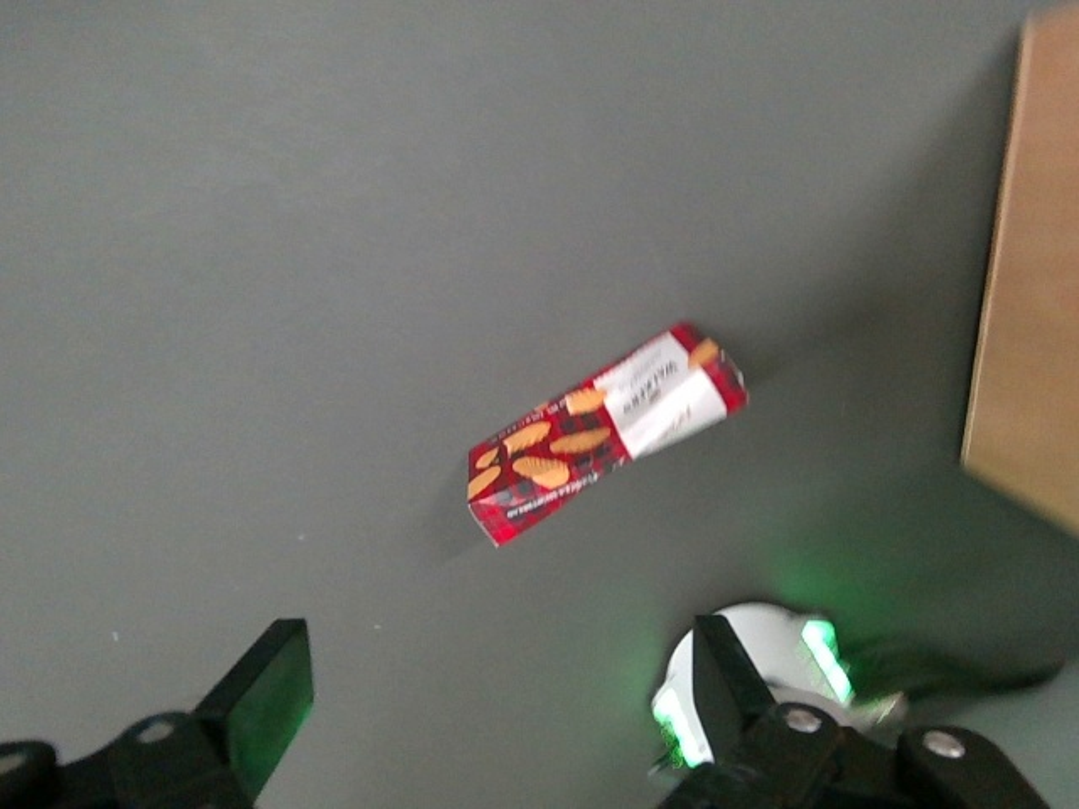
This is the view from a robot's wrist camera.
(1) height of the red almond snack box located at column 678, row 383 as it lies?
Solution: As it sits, the red almond snack box located at column 678, row 383 is 119 millimeters tall.
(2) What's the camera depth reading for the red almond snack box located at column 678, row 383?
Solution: The red almond snack box located at column 678, row 383 is at a depth of 447 millimeters.
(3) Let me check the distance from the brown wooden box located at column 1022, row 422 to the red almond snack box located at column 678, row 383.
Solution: As the crow flies, the brown wooden box located at column 1022, row 422 to the red almond snack box located at column 678, row 383 is 285 millimeters.
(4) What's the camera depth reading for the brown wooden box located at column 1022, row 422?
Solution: The distance between the camera and the brown wooden box located at column 1022, row 422 comes out to 503 millimeters.
